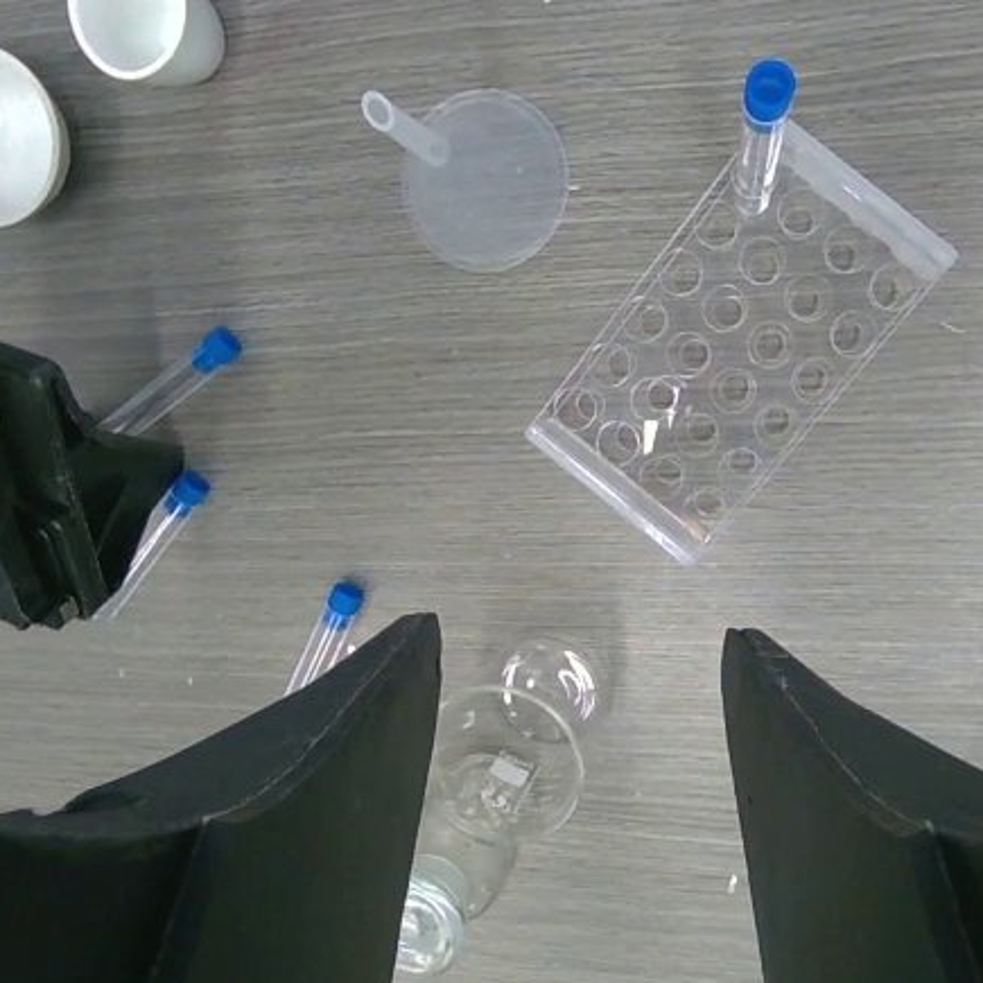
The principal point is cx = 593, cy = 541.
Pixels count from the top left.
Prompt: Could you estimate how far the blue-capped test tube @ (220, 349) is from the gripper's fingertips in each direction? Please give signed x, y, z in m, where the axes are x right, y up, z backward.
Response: (-0.145, 0.094, -0.199)

